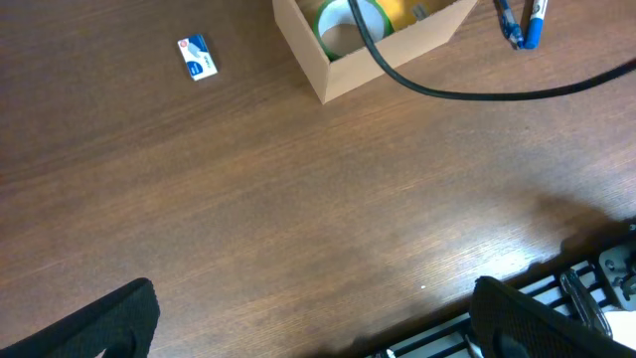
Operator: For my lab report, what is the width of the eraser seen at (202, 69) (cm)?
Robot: approx. 3.0 centimetres
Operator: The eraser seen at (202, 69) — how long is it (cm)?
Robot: approx. 5.4 centimetres
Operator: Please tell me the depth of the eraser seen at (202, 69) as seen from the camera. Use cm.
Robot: approx. 39.6 centimetres
